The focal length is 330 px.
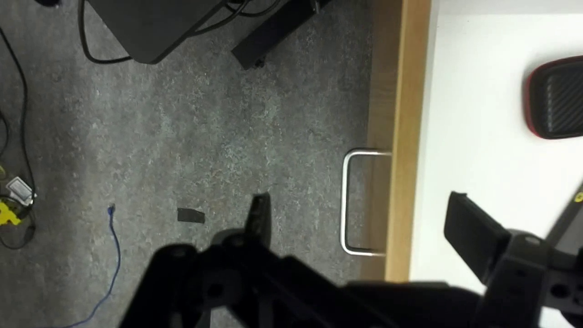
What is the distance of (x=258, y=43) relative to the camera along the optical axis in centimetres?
97.3

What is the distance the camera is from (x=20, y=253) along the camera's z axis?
128.2 cm

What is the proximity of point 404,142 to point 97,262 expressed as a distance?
134.9 cm

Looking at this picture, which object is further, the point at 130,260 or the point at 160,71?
the point at 130,260

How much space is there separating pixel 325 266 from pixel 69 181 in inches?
37.95

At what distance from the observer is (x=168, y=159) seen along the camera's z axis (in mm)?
1146

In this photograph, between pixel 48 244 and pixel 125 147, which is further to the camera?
pixel 48 244

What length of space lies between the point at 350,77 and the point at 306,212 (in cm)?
46.1

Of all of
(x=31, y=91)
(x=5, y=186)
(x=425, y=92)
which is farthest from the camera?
(x=5, y=186)

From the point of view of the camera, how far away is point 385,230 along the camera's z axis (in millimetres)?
270

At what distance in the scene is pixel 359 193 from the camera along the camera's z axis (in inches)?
43.07

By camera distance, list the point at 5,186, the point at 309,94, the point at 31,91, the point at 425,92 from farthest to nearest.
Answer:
the point at 5,186
the point at 31,91
the point at 309,94
the point at 425,92

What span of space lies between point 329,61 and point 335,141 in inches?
9.86

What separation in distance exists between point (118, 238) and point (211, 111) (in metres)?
0.59

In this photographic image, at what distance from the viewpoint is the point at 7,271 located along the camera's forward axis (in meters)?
1.30

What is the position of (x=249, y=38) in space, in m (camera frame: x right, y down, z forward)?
(-0.126, -0.369, 0.972)

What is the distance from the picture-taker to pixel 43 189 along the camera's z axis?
121.7 centimetres

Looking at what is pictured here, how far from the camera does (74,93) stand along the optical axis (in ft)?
3.73

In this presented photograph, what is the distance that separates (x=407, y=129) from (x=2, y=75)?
4.718ft

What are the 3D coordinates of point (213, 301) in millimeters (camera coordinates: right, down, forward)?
(-27, 47, 114)

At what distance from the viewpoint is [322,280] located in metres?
0.09

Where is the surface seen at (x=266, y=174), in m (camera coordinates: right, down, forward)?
(-0.090, 0.033, 1.118)

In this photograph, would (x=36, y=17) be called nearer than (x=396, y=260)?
No
